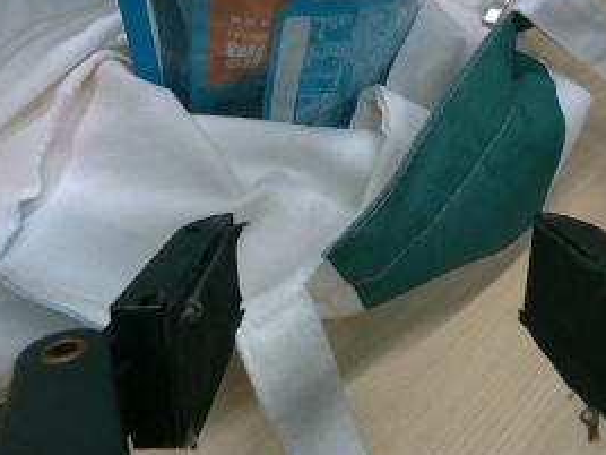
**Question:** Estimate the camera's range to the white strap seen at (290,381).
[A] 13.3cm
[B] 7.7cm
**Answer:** A

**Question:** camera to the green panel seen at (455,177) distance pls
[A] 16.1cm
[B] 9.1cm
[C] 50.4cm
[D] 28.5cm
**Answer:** A

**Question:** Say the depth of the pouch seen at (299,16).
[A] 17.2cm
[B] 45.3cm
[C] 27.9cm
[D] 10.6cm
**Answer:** A

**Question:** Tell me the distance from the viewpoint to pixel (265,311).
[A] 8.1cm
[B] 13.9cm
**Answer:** B

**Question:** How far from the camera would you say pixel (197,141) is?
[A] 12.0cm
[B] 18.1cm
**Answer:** B

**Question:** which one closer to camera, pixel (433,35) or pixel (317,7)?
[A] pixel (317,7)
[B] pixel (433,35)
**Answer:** A

